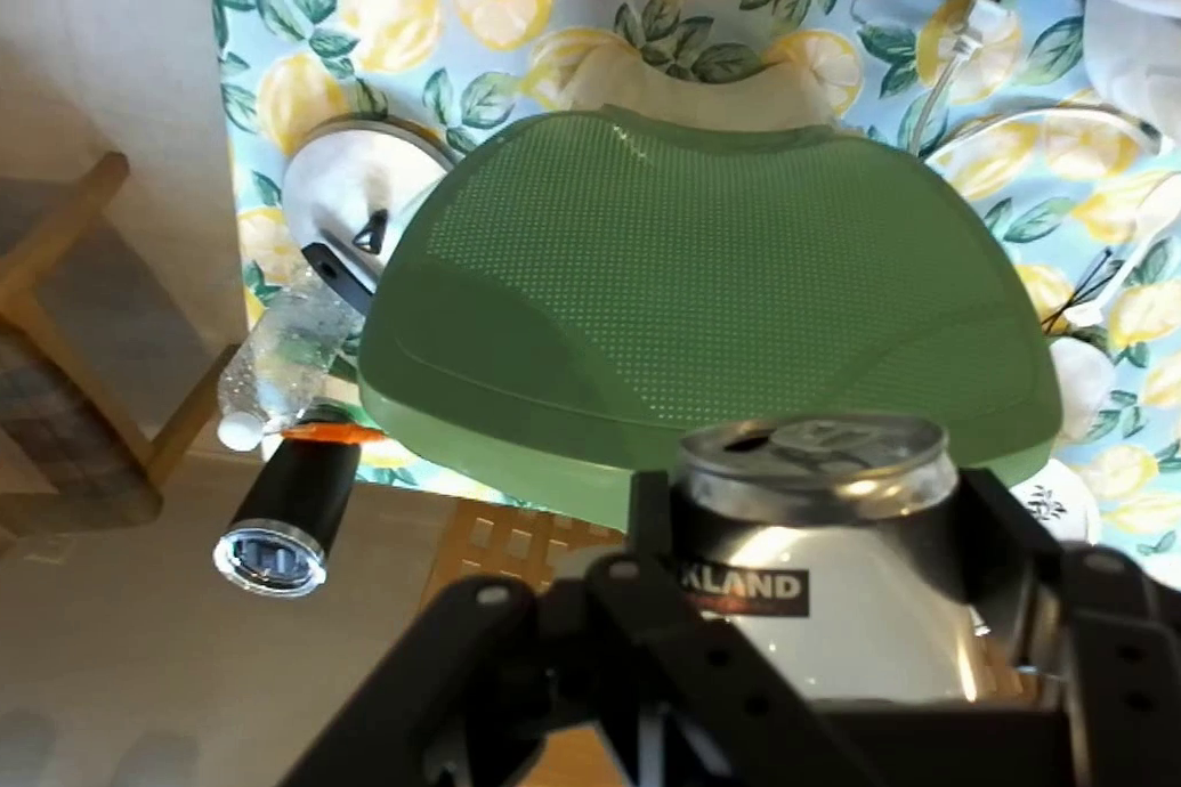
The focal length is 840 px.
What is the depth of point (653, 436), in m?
0.290
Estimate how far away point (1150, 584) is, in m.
0.119
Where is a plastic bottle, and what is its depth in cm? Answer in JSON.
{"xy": [275, 372], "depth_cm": 65.0}
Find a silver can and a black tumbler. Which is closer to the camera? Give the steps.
Silver can: pixel (813, 511), depth ≈ 13.7 cm
Black tumbler: pixel (271, 554), depth ≈ 73.2 cm
Depths: 13.7 < 73.2
Answer: silver can
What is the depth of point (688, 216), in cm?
34.4
